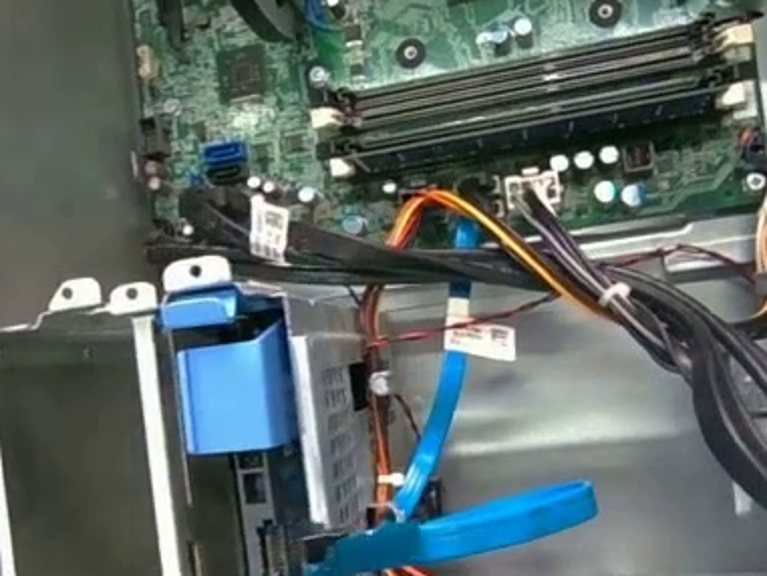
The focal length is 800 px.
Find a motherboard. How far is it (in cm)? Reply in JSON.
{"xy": [367, 35], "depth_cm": 32.5}
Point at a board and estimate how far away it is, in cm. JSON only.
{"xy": [224, 85], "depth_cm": 34.1}
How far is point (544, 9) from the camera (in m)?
0.307
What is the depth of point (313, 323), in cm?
22.1
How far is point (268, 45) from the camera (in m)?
0.336
